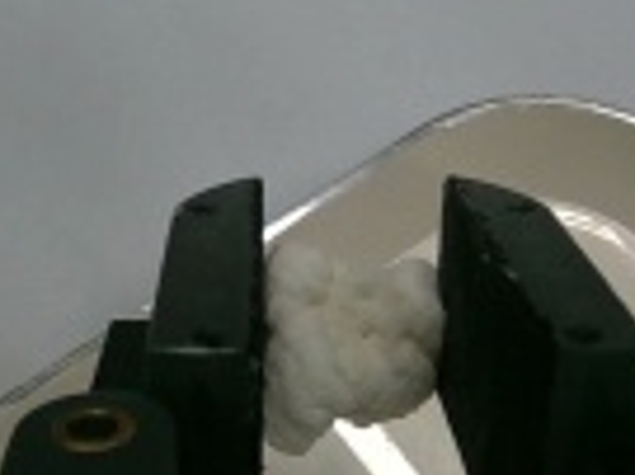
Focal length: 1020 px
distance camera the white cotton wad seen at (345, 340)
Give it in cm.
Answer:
9.0
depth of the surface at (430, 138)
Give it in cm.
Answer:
15.4
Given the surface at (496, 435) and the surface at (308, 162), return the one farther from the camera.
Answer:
surface at (308, 162)
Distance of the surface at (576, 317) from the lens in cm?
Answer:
7.7
